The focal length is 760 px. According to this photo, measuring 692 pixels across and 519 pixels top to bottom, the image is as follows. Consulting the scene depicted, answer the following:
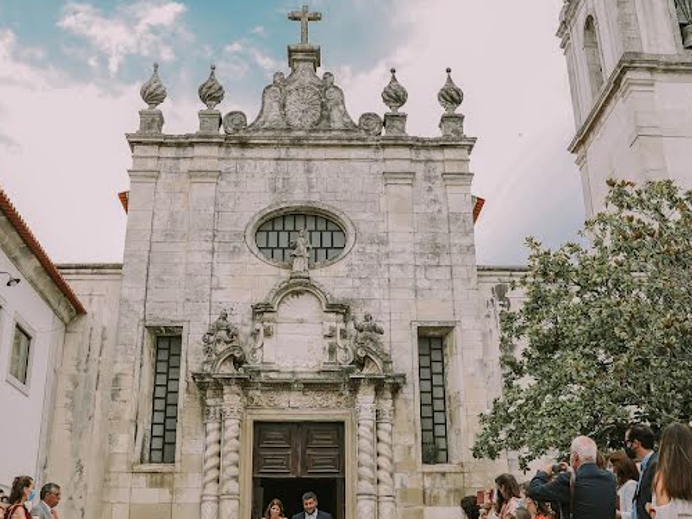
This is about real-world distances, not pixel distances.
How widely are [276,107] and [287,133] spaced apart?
1213 mm

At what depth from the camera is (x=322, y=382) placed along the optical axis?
1686 cm

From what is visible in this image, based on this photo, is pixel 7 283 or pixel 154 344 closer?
pixel 7 283

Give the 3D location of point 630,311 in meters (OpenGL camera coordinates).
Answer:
(4.33, -0.79, -11.73)

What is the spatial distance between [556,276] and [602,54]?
12899 mm

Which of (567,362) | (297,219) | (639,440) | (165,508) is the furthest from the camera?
(297,219)

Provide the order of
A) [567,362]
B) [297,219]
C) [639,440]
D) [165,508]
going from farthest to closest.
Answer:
[297,219] > [165,508] > [567,362] > [639,440]

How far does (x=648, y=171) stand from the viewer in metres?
20.6

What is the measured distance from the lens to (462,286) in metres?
18.3

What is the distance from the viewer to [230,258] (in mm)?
18346

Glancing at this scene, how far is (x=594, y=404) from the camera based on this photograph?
1242 cm

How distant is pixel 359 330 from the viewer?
1720 centimetres

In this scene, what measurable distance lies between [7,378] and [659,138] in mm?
17342

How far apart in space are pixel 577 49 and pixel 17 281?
20338 mm

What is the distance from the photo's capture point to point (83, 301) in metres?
18.7

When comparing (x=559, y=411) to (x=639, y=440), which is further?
(x=559, y=411)

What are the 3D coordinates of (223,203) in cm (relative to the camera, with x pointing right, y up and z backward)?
(-305, 140, -1896)

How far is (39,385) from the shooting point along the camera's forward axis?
55.4 feet

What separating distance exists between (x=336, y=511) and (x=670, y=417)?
795 cm

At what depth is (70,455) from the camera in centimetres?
1734

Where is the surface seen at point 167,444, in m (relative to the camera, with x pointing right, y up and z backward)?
(-4.02, -4.15, -17.10)

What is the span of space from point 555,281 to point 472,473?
16.5ft

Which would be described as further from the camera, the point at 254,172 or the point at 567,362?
the point at 254,172
